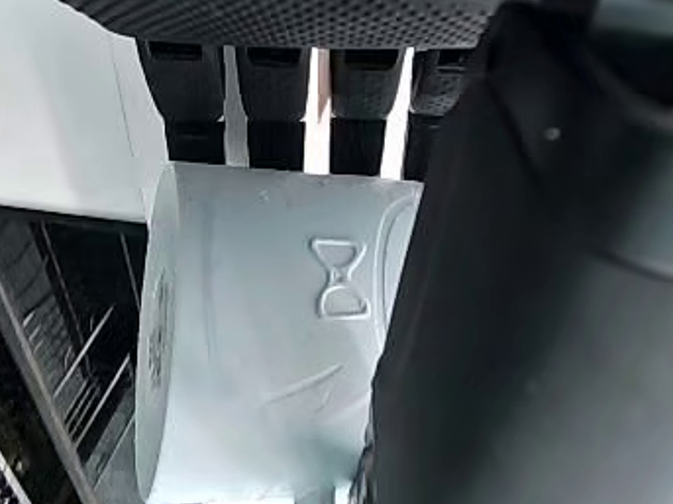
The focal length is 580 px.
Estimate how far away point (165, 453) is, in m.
0.104
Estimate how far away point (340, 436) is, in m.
0.103
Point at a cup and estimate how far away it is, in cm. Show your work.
Location: (273, 267)
Opposite edges: (256, 496), (288, 172)
Apparent size = √((288 − 256)² + (496 − 172)²) = 326 px
Physical size ≈ 6.3 cm
Distance = focal length × physical size / apparent size = 580 × 6.3 / 326 = 11.2 cm
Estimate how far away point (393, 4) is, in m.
0.078
